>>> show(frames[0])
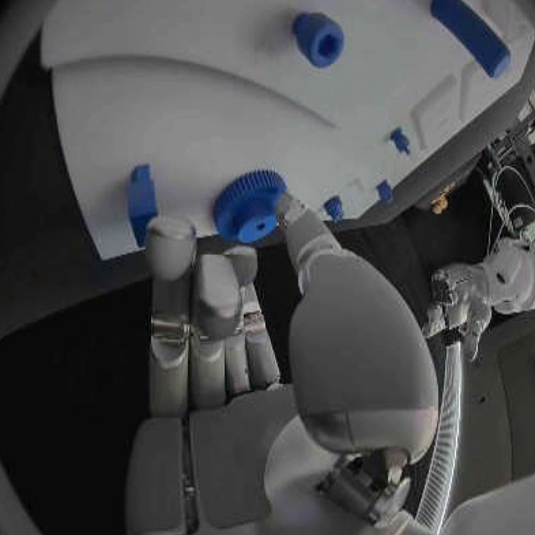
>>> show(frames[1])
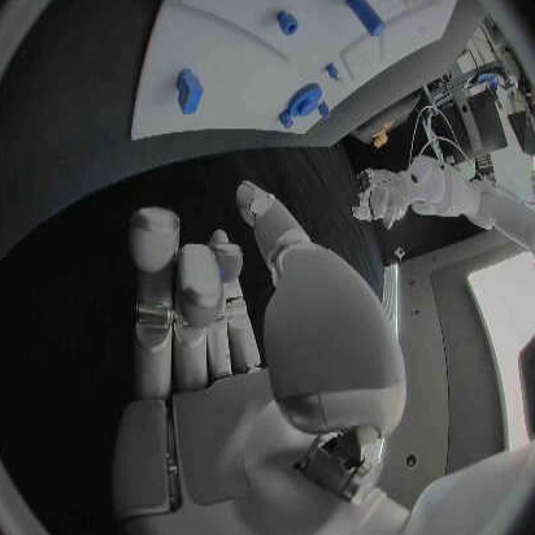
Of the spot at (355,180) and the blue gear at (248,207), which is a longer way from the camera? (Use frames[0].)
spot at (355,180)

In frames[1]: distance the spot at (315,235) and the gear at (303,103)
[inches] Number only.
39.2

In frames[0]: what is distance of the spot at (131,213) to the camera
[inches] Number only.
2.5

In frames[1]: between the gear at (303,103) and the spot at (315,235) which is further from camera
spot at (315,235)

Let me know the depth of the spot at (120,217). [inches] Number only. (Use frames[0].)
3.5

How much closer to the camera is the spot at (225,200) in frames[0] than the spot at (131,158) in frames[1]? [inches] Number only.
1.2

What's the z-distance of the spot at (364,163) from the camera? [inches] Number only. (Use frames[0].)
6.5

